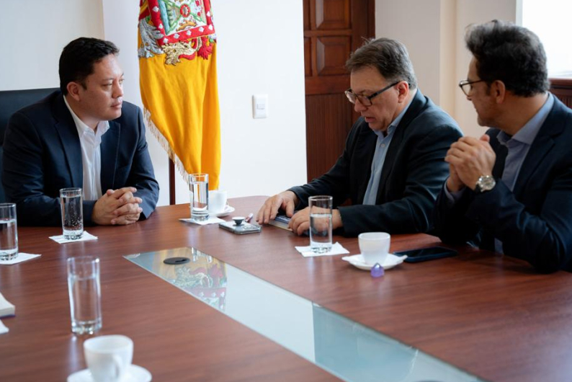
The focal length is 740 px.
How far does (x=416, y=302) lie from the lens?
1491 millimetres

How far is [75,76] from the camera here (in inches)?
107

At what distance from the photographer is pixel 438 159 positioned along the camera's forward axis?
2235 millimetres

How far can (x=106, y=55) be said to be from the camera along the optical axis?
9.05ft

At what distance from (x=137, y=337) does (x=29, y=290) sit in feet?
1.49

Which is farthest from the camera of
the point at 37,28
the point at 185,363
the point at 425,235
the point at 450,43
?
the point at 450,43

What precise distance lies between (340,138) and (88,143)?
2.68m

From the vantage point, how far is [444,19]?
15.0ft

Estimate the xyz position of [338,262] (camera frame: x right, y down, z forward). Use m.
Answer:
(0.13, 0.18, 1.82)

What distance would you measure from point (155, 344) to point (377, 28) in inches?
161

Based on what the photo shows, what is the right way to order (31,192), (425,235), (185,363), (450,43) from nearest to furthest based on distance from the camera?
(185,363) < (425,235) < (31,192) < (450,43)

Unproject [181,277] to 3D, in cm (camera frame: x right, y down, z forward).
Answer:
(-25, 20, 176)

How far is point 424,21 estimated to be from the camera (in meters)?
4.68

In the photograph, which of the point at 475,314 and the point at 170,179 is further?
the point at 170,179

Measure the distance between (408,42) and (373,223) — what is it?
2.98 m

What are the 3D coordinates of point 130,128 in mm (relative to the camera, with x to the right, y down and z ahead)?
(-589, -236, 2809)

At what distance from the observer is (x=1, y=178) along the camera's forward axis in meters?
2.80

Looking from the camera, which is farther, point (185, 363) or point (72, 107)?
point (72, 107)

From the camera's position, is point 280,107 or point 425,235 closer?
point 425,235

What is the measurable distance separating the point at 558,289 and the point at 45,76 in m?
2.89

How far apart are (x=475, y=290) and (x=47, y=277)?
3.25ft

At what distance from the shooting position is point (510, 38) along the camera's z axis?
74.9 inches

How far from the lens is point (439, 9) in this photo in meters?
4.54
